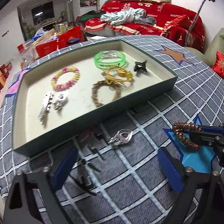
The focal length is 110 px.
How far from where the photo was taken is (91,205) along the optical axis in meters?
0.085

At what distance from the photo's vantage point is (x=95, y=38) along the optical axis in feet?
4.563

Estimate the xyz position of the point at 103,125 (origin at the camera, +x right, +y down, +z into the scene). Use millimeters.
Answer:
(-12, 18, 146)

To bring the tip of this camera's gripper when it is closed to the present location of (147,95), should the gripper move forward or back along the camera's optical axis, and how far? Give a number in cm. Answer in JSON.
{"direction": "forward", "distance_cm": 2.5}

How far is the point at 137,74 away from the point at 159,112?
98mm

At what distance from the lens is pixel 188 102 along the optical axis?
0.551 ft

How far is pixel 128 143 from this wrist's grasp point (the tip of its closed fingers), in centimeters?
1.5

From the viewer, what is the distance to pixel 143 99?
0.157 m

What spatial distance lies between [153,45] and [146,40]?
6.9cm

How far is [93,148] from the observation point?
127mm

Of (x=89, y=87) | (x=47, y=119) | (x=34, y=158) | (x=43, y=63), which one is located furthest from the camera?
(x=43, y=63)

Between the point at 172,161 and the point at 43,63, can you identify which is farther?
the point at 43,63

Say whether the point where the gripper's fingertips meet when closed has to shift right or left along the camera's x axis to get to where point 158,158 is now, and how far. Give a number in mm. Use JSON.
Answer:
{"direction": "right", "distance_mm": 47}

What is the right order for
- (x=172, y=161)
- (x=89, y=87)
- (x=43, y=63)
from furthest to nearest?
(x=43, y=63) > (x=89, y=87) > (x=172, y=161)

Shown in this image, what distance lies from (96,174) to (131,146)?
5.6 cm

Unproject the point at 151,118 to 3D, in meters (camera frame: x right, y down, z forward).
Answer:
(0.059, 0.010, 0.150)

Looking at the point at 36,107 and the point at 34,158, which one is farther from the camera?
the point at 36,107

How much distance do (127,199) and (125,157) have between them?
54 millimetres

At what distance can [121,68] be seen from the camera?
0.198m

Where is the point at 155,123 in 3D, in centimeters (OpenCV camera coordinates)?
(6.3, 1.6, 14.5)

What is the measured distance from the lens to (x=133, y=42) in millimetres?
336

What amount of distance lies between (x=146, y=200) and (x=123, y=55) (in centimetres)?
27.9

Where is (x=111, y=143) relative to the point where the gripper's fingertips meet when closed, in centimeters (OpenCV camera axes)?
(-0.7, -0.2, 0.2)

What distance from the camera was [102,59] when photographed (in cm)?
24.4

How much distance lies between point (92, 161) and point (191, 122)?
167 mm

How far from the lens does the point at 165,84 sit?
0.508 ft

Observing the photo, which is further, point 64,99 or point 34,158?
point 64,99
